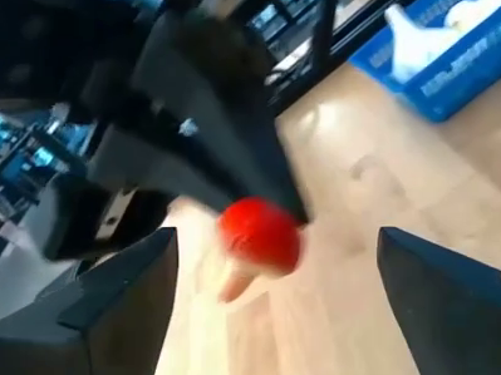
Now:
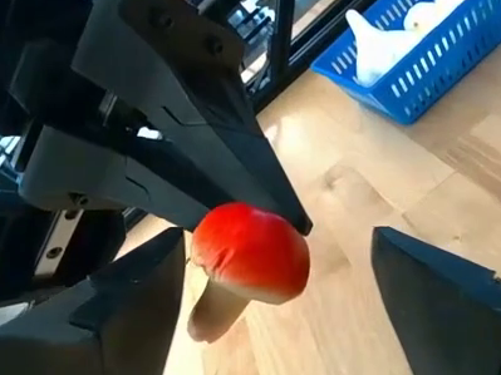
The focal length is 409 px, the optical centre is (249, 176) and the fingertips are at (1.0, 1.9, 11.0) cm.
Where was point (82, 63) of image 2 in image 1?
[138, 81]
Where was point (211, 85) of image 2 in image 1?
[240, 98]
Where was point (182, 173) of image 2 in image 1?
[213, 169]
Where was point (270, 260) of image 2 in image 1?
[272, 246]
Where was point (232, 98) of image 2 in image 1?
[256, 107]
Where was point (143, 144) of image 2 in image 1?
[183, 142]
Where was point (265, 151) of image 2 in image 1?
[279, 155]
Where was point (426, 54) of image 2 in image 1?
[460, 56]
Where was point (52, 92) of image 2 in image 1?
[113, 96]
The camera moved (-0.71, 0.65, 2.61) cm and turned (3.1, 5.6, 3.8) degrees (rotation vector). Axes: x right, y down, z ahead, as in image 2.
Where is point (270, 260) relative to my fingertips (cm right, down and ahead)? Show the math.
Match in image 1: (272, 246)
Lens distortion: small
With the camera's turn undone = (272, 246) rotated by (-3.1, -5.6, -3.8) degrees = (237, 269)
Parallax in x = 237 - 270 = -33 px
Pixels from centre = 237 - 249 = -12 px
Depth = (focal length * move right - pixels from centre * move ahead) / parallax = (409 * (-0.71) - (-12) * 2.61) / (-33) = (-290.39 - (-31.32)) / (-33) = -259.07 / (-33) = 7.9 cm
Right of the camera = (x - centre x) * depth / focal length = (270 - 249) * 7.9 / 409 = 0.4 cm
Down from the camera = (y - centre y) * depth / focal length = (260 - 176) * 7.9 / 409 = 1.6 cm
Offset = (right, down, depth) - fingertips = (0.4, 1.6, 7.9) - (1.0, 1.9, 11.0) = (-0.6, -0.3, -3.1) cm
Between the fingers? maybe
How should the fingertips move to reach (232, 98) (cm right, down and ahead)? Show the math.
Match in image 1: (256, 107)
Lens distortion: small
With the camera's turn undone = (256, 107) rotated by (-3.1, -5.6, -3.8) degrees = (212, 130)
Parallax in y = 130 - 98 = 32 px
Pixels from centre = 130 - 176 = -46 px
Depth = (focal length * move down - pixels from centre * move ahead) / parallax = (409 * 0.65 - (-46) * 2.61) / 32 = (265.85 - (-120.06)) / 32 = 385.91 / 32 = 12.1 cm
Right of the camera = (x - centre x) * depth / focal length = (232 - 249) * 12.1 / 409 = -0.5 cm
Down from the camera = (y - centre y) * depth / focal length = (98 - 176) * 12.1 / 409 = -2.3 cm
Offset = (right, down, depth) - fingertips = (-0.5, -2.3, 12.1) - (1.0, 1.9, 11.0) = (-1.5, -4.2, 1.1) cm
Between the fingers? no
